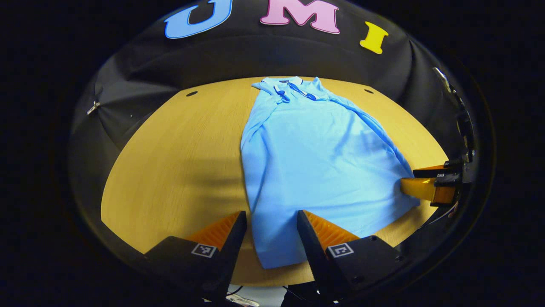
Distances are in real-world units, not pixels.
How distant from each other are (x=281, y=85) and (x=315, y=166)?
381 millimetres

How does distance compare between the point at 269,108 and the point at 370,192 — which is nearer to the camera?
the point at 370,192

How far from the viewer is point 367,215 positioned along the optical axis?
0.127m

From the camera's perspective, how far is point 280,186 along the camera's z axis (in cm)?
16.4

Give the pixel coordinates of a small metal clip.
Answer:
[94,108]

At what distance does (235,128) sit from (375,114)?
1.347ft

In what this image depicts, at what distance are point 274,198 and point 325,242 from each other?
0.283ft

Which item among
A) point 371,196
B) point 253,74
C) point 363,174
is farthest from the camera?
point 253,74

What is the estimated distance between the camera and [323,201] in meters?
0.147

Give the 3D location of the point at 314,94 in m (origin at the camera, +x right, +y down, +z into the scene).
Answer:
(0.129, -0.217, 0.362)

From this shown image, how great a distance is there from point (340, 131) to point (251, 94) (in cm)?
29.7

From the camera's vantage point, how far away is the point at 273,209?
0.471 feet

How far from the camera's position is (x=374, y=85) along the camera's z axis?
0.546 metres

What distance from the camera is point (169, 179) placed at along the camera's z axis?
17.5cm

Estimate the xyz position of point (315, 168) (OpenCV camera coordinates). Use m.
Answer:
(0.061, 0.018, 0.182)

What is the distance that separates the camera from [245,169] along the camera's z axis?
0.187 meters

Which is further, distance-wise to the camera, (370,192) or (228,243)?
(370,192)

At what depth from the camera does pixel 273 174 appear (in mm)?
176
